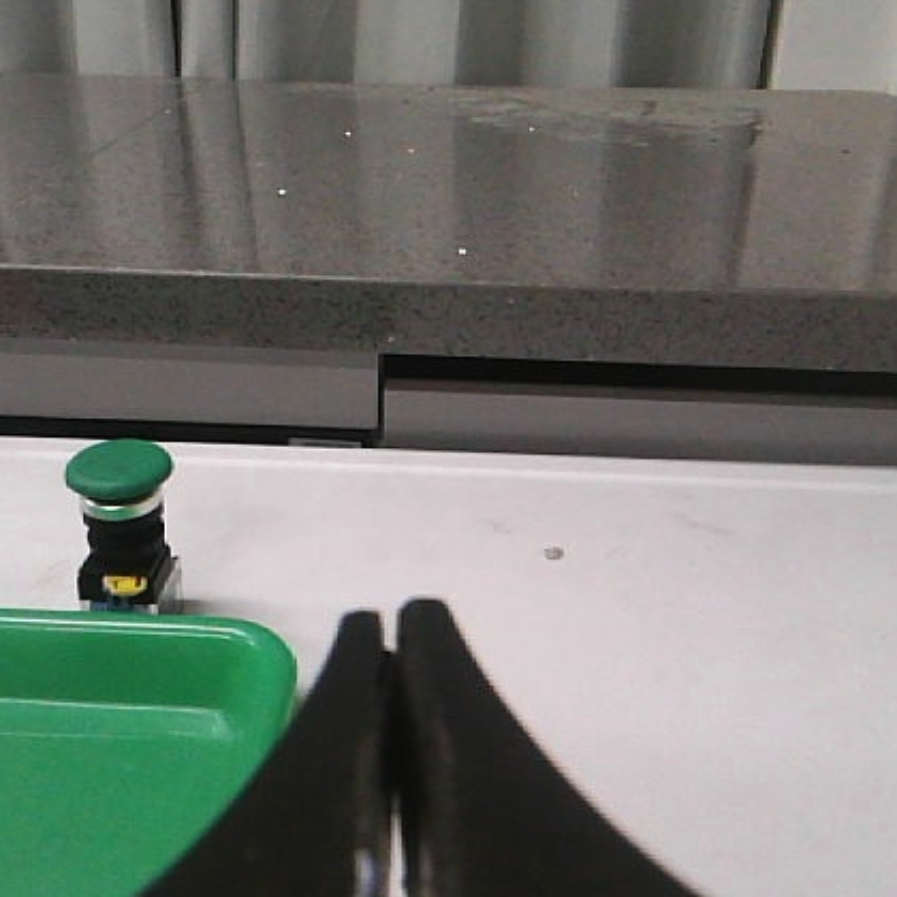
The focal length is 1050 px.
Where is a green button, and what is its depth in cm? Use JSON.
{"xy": [114, 470], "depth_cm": 38.0}
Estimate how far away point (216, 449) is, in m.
0.554
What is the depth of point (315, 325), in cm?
52.2
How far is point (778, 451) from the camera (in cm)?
55.0
